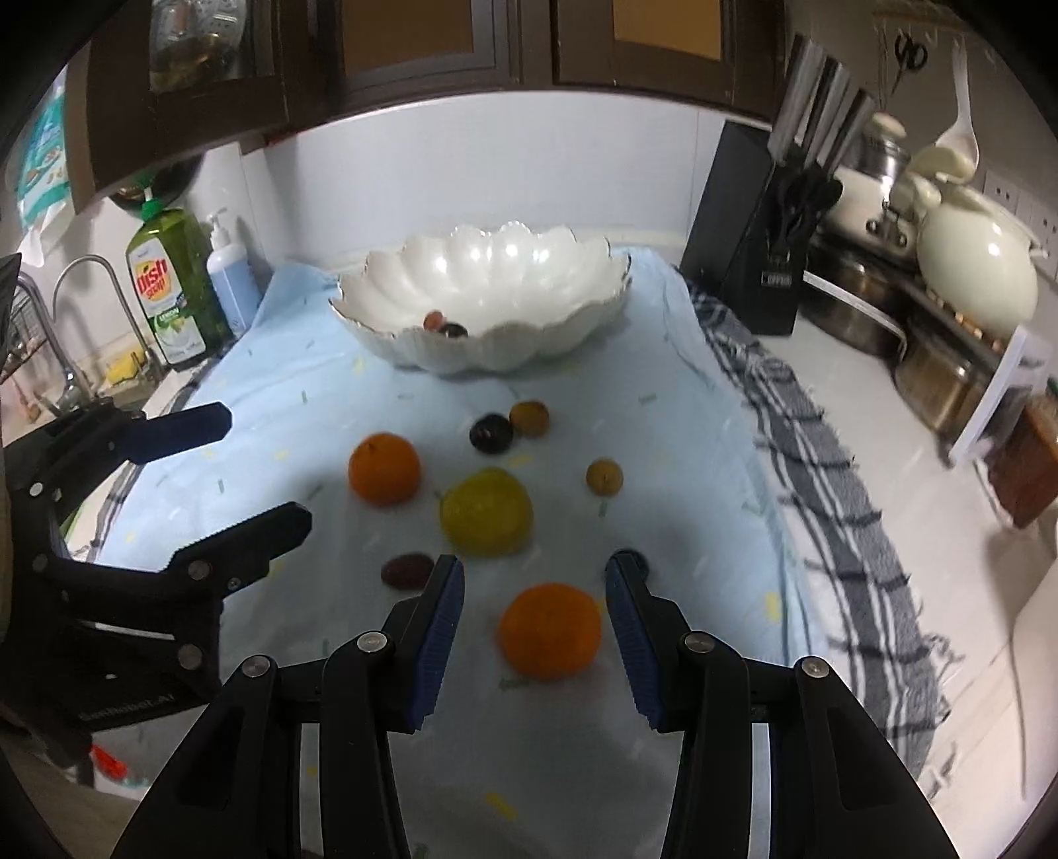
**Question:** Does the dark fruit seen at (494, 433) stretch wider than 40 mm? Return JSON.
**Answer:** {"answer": false}

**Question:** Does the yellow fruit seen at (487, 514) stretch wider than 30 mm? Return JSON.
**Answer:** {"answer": true}

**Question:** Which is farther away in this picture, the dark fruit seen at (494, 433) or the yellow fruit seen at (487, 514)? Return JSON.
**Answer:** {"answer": "dark fruit"}

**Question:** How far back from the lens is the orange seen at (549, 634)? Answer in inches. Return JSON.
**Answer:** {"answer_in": 6.1}

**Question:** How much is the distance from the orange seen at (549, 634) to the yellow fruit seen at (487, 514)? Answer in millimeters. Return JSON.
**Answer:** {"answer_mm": 65}

